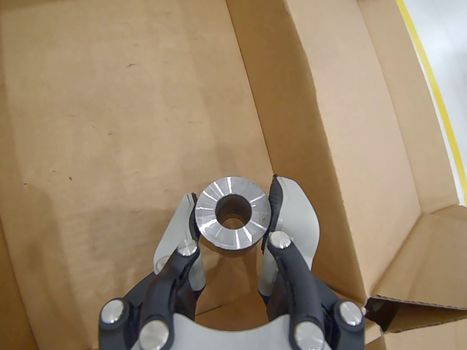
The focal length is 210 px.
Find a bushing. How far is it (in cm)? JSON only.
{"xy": [205, 216], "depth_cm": 10.7}
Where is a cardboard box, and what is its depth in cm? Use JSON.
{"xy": [101, 104], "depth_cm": 15.1}
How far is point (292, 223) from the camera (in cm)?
9.7
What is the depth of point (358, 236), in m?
0.123
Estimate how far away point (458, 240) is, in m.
0.172
